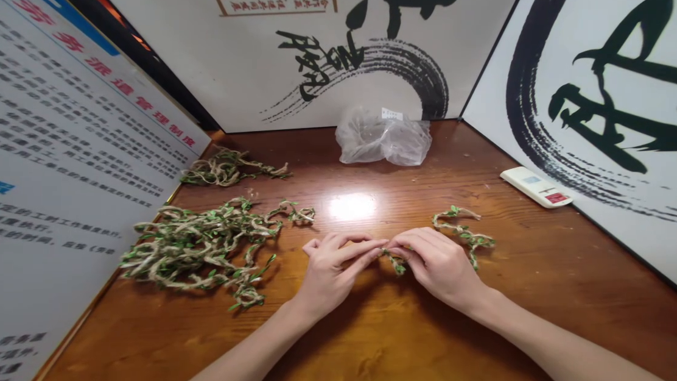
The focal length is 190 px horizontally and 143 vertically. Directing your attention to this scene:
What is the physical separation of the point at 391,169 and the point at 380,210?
14.2cm

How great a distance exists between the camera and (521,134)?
0.367 meters

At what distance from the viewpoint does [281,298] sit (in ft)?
0.859

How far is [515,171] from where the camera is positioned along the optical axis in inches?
13.61

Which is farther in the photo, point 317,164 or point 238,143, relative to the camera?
point 238,143

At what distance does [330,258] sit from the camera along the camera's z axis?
0.682 ft

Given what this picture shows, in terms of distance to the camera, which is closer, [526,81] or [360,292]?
[360,292]

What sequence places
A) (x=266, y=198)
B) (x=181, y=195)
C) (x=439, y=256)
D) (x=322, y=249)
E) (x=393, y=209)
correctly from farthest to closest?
1. (x=181, y=195)
2. (x=266, y=198)
3. (x=393, y=209)
4. (x=322, y=249)
5. (x=439, y=256)

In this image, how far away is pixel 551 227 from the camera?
0.895 ft

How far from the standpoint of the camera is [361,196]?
36.8 cm

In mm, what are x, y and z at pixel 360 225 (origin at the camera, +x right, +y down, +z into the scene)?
(40, 81, 323)

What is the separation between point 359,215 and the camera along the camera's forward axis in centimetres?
33.7

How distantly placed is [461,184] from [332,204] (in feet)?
0.877

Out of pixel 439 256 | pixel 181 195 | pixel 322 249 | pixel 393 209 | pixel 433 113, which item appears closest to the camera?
pixel 439 256

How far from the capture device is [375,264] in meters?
0.272

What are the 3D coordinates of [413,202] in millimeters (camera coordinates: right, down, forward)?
(141, 31, 341)

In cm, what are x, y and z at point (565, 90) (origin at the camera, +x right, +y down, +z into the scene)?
(37.4, -22.0, 28.1)

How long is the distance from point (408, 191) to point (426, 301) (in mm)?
236

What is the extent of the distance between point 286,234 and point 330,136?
1.182ft

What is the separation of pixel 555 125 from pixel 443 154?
7.67 inches

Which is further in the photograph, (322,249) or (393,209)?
(393,209)

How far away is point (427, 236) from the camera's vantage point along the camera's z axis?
209 millimetres

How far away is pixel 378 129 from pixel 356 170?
12.7cm
